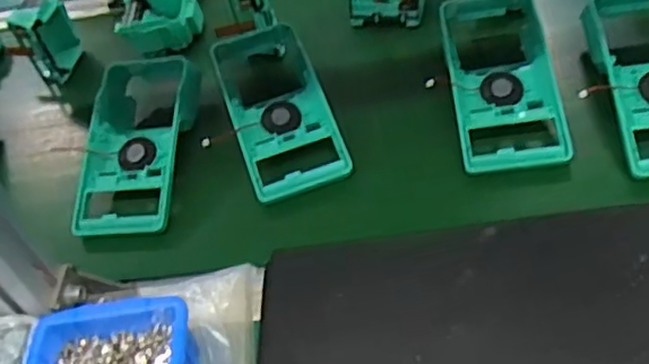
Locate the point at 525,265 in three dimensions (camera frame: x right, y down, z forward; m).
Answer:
(0.125, 0.052, 0.408)

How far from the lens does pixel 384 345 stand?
1.268ft

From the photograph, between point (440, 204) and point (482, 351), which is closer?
point (482, 351)

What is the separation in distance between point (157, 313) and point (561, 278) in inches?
9.91

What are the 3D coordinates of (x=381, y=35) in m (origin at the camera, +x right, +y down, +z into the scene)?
(0.058, -0.150, 0.670)

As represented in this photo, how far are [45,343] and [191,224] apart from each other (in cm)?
15.8

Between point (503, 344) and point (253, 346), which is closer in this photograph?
point (503, 344)

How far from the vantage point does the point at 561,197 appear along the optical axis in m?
0.484

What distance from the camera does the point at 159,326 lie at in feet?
1.356

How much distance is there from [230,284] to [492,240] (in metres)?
0.180

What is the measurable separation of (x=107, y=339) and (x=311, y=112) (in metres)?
0.249

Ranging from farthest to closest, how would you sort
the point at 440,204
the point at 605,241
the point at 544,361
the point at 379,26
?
the point at 379,26 → the point at 440,204 → the point at 605,241 → the point at 544,361

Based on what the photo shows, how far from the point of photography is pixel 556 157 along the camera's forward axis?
1.607 feet

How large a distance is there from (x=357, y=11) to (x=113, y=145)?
0.274 metres

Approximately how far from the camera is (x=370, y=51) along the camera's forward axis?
26.39 inches

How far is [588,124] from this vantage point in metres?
0.522

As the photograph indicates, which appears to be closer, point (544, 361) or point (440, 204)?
point (544, 361)

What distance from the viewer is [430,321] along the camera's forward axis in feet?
1.286

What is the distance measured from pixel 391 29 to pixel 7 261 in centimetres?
42.6

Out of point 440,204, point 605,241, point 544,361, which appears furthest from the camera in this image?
point 440,204

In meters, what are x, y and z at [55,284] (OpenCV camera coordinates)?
(-0.185, 0.071, 0.452)

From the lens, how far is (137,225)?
1.721 feet

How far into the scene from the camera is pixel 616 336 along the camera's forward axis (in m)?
0.374
